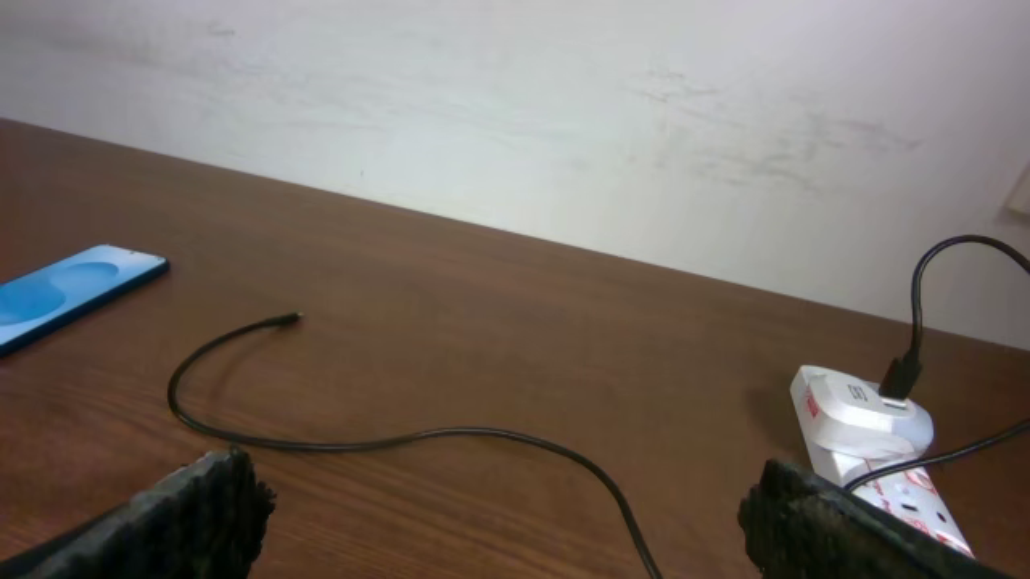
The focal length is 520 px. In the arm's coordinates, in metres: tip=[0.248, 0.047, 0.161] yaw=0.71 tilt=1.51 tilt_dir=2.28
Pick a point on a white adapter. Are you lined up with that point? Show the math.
White adapter: pixel (866, 431)
Going straight down, the gripper lands: below the image
Gap right in the image ~ 0.236 m
Gap up in the image ~ 0.177 m
Image right, in the arm's axes = (cos(yaw), sin(yaw)) = (cos(0.71), sin(0.71)) = (0.758, 0.652)
Image up, in the arm's axes = (-sin(yaw), cos(yaw)) = (-0.652, 0.758)
Move = gap right * image right + gap up * image up = 0.236 * (0.758, 0.652) + 0.177 * (-0.652, 0.758) = (0.063, 0.288) m
Target = tip + move = (0.248, 0.047) + (0.063, 0.288) = (0.311, 0.335) m
Length of the move = sqrt(0.063**2 + 0.288**2) = 0.295 m
Lined up (within 0.02 m)? 0.295 >= 0.02, so no
